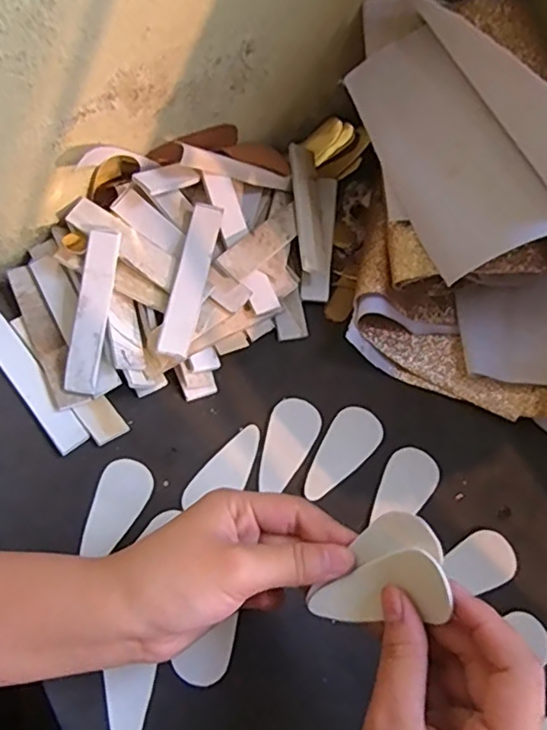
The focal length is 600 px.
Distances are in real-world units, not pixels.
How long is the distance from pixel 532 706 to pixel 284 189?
0.346 m

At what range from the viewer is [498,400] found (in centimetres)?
40.9

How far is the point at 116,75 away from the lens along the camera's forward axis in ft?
1.094

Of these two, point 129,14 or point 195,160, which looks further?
point 195,160

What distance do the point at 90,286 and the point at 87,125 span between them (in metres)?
0.094

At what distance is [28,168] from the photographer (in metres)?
0.350

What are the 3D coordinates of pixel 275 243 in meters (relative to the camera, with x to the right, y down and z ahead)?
(-0.001, -0.081, 0.408)

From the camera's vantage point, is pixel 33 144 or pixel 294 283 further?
pixel 294 283

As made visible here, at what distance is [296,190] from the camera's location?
1.446ft

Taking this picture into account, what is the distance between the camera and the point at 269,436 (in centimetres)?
38.4

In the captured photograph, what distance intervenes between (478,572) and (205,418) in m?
0.191

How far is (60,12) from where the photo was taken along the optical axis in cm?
28.6

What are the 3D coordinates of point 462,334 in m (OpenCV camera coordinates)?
(0.127, -0.020, 0.424)

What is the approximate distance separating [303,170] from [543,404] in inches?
9.05

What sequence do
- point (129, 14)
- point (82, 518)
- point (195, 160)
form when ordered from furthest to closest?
point (195, 160) → point (82, 518) → point (129, 14)

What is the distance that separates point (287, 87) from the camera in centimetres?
42.3

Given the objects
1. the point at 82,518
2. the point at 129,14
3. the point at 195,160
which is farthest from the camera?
the point at 195,160

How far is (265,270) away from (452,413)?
0.157 m

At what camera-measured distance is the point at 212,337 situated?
1.273 ft

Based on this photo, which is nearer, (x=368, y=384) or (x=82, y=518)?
(x=82, y=518)

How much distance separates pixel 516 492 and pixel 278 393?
0.164 m

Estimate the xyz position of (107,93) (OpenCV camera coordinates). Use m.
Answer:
(-0.095, -0.154, 0.339)

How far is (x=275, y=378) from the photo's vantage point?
1.313 feet
